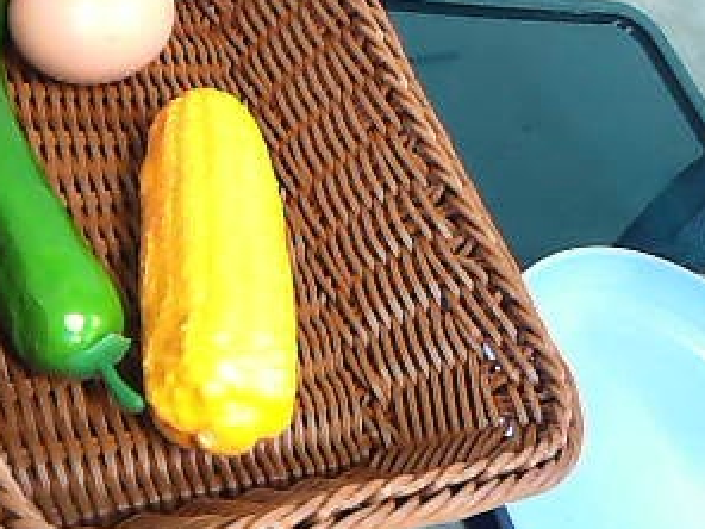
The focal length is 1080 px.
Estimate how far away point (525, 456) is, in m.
0.315
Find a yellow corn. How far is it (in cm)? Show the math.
Pixel: (220, 275)
Edge pixels: (140, 275), (292, 269)
Size in pixels = √((292 − 140)² + (275 − 269)²) = 152 px
Physical size ≈ 4.5 cm
Depth = focal length × physical size ÷ size in pixels = 1080 × 4.5 ÷ 152 = 32.0 cm
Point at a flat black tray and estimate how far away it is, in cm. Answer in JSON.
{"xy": [537, 110], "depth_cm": 51.5}
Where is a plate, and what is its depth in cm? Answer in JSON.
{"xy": [703, 489], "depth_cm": 43.4}
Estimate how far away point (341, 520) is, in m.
0.276
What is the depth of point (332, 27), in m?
0.396
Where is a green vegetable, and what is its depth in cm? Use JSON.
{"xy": [15, 215], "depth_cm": 30.7}
